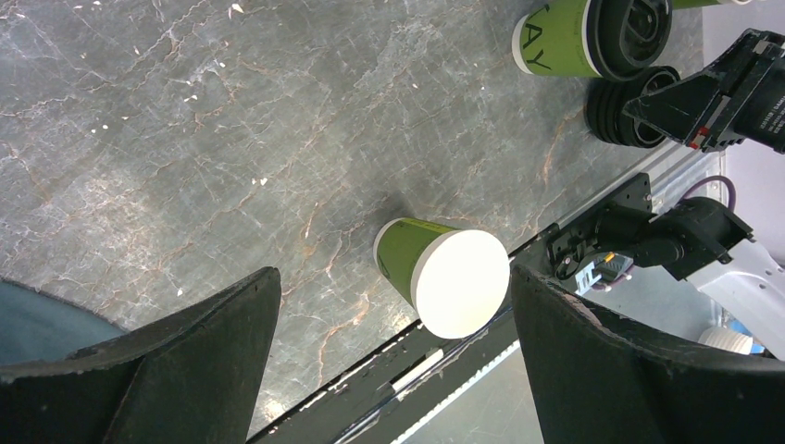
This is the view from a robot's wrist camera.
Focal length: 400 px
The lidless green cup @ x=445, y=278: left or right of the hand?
right
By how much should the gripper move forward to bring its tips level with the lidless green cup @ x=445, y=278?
7.8 centimetres
